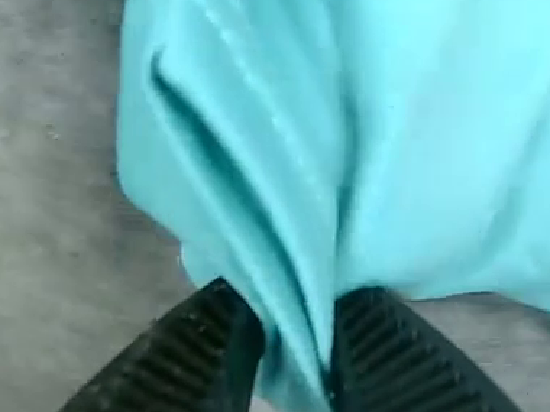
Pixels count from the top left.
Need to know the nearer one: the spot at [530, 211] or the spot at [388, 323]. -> Looks like the spot at [388, 323].
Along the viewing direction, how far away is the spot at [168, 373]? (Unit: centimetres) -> Around 10.0cm.
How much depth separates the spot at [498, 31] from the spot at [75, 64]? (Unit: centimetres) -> By about 4.2cm.
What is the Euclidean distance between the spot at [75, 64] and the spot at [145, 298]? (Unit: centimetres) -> ~7.5cm
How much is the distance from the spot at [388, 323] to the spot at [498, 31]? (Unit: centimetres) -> roughly 7.9cm
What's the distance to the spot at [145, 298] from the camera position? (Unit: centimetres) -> Roughly 21.5cm.
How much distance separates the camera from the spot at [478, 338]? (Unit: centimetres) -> Looks like 22.0cm.
